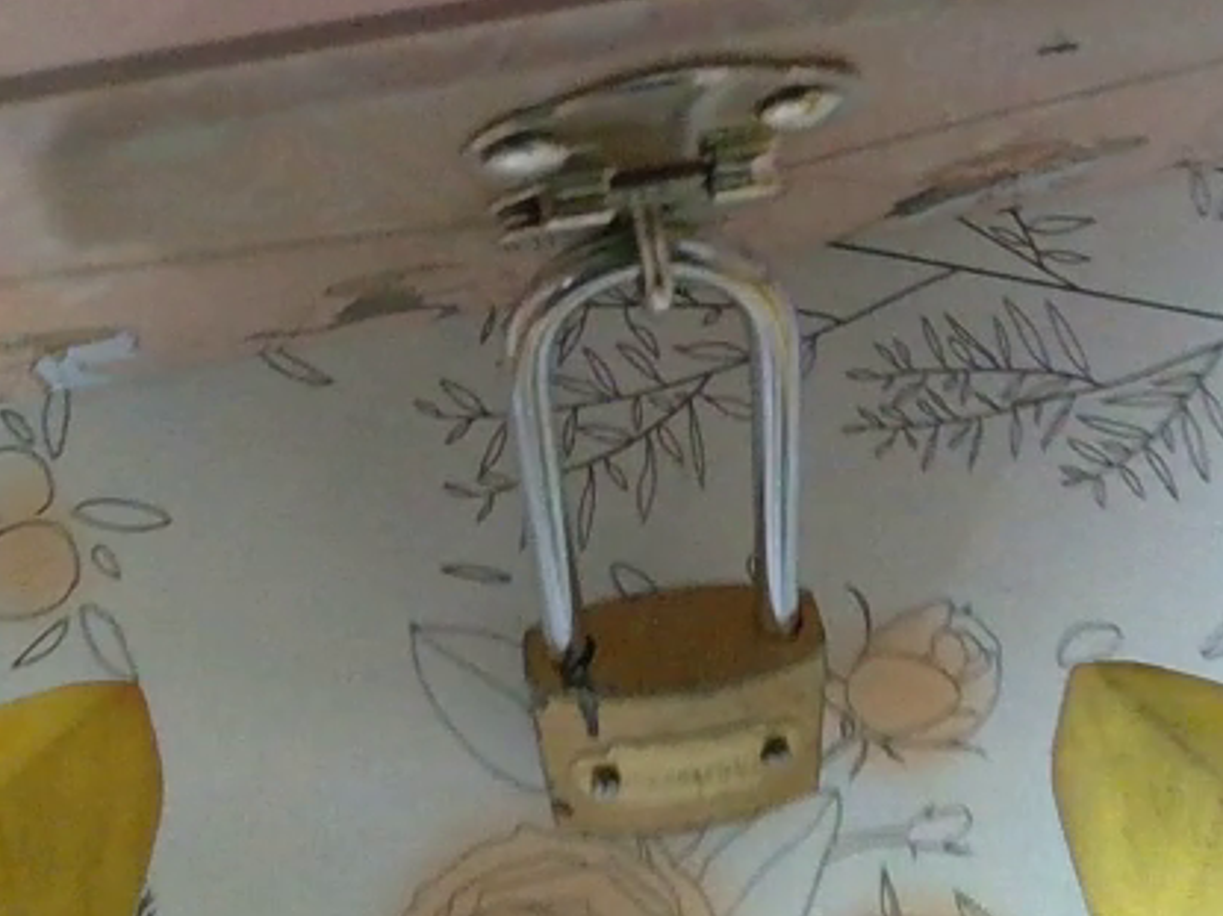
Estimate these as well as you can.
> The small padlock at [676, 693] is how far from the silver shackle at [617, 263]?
5 centimetres
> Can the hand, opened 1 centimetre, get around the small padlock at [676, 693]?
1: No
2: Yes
1: No
